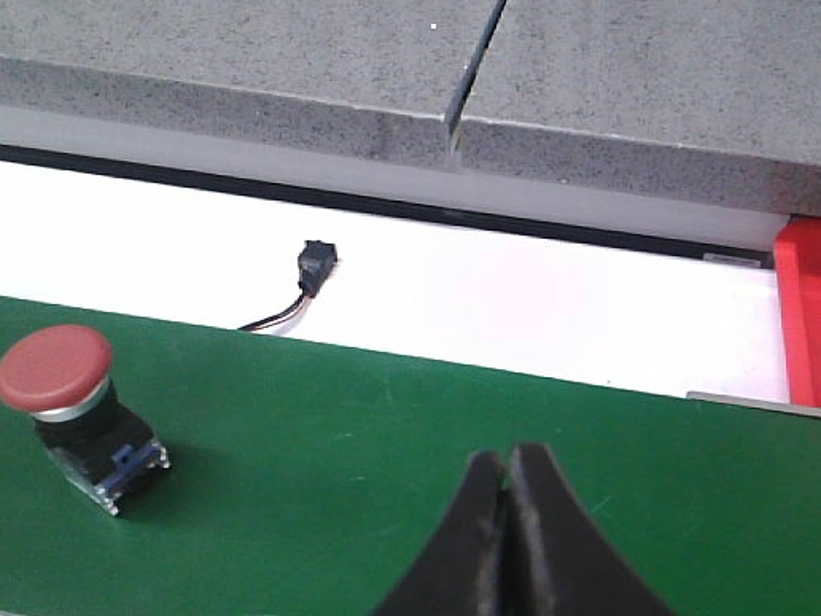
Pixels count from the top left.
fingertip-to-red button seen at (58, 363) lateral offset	Left by 6.3 in
